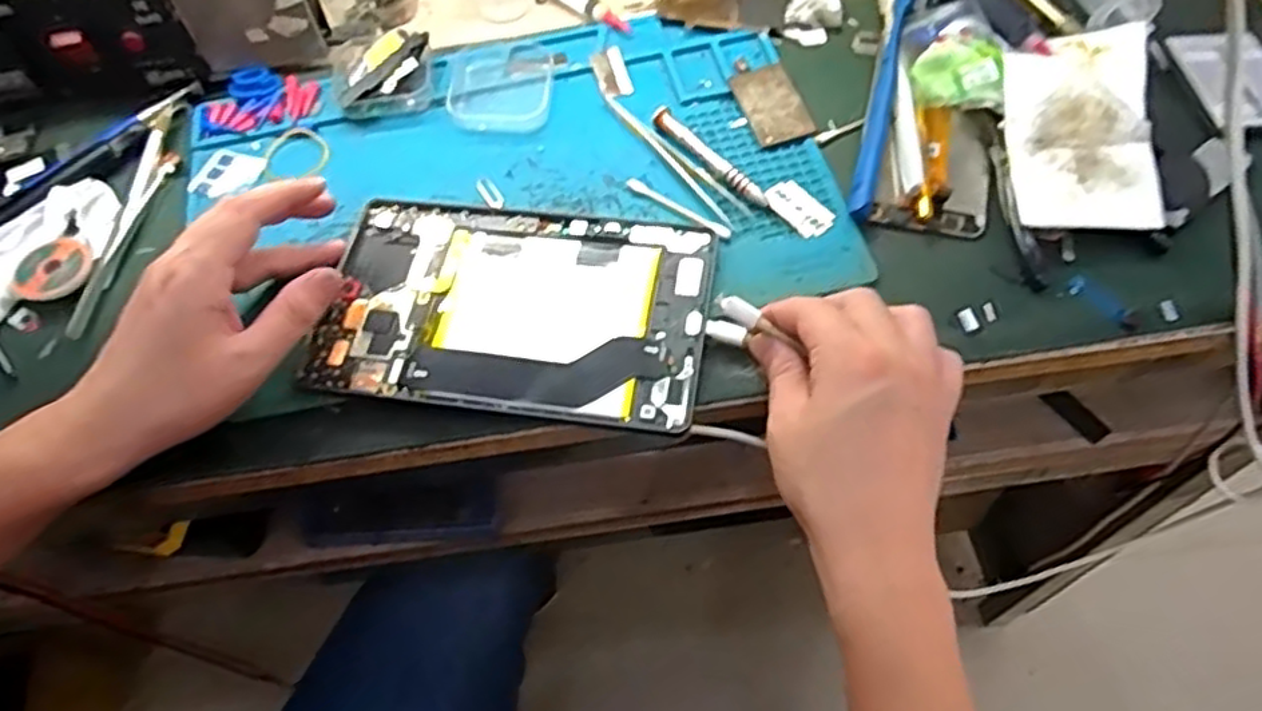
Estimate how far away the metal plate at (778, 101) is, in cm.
50.9
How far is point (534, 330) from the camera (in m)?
0.432
